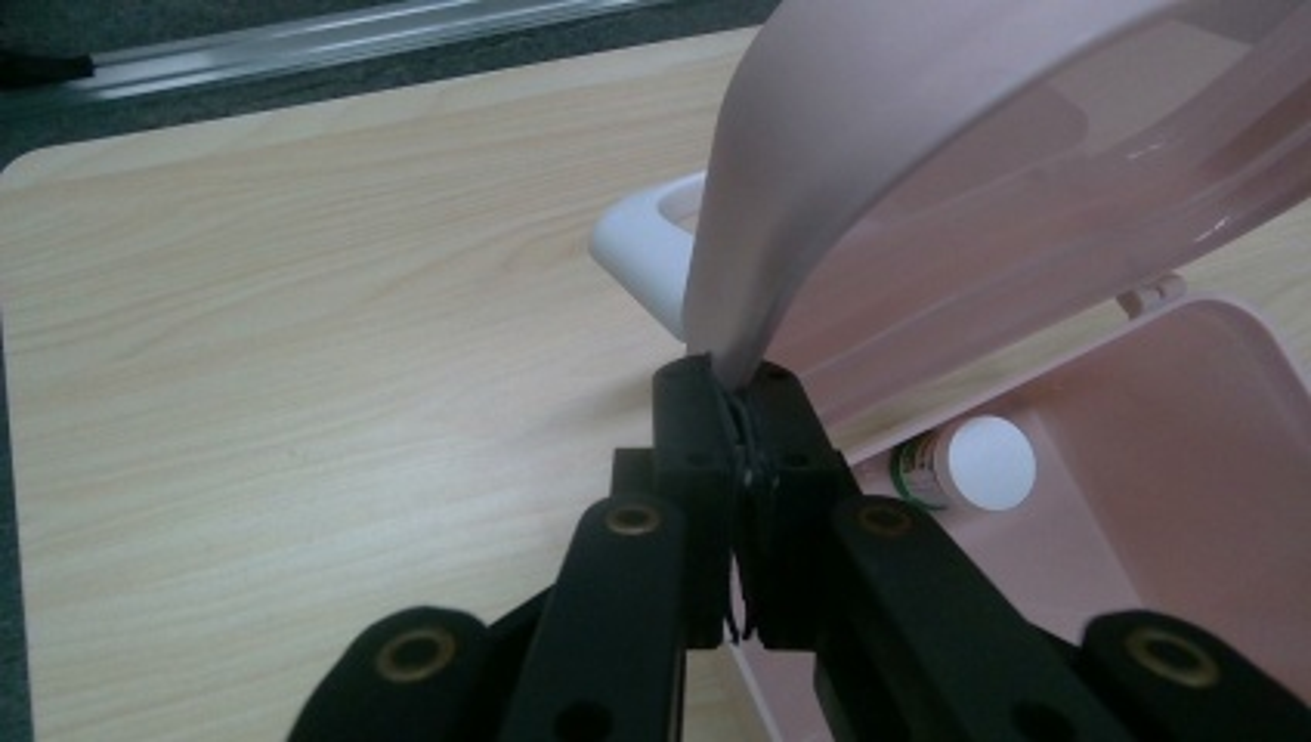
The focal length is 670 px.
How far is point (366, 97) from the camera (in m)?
0.352
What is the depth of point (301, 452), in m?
0.308
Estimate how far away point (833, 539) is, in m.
0.074
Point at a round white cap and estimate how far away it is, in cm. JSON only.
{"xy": [990, 452], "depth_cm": 28.2}
